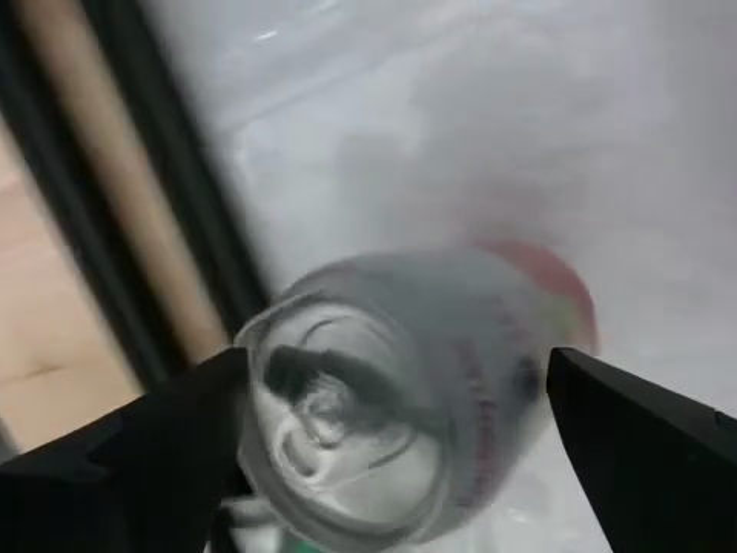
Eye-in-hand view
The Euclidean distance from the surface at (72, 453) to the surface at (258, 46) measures 0.175 m.
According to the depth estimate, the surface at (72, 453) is 0.060 m from the camera.
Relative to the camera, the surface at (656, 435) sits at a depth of 0.073 m.
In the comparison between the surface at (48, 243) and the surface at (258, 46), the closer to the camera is the surface at (258, 46).
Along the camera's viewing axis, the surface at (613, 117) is 0.186 m out.
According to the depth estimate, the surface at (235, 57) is 0.196 m from the camera.
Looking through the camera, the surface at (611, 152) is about 0.190 m away.
